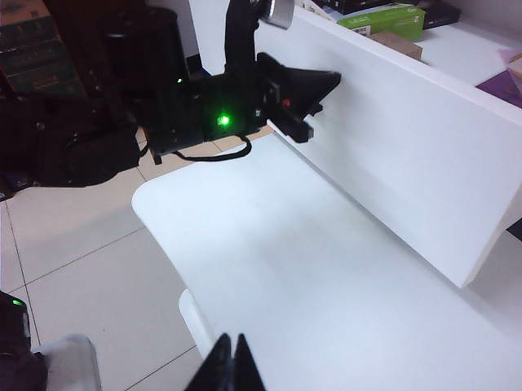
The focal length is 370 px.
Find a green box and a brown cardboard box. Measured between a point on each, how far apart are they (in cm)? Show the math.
Green box: pixel (403, 19), depth ≈ 60.8 cm
Brown cardboard box: pixel (387, 36), depth ≈ 60.4 cm
Difference in the image plane ≈ 4.0 cm
Depth difference = 60.8 - 60.4 = 0.4 cm
Total distance = √(difference in the image plane² + depth difference²) = √(4.0² + 0.4²) = 4.0 cm
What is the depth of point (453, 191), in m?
0.333
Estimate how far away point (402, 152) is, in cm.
36.5
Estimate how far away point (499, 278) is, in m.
0.501
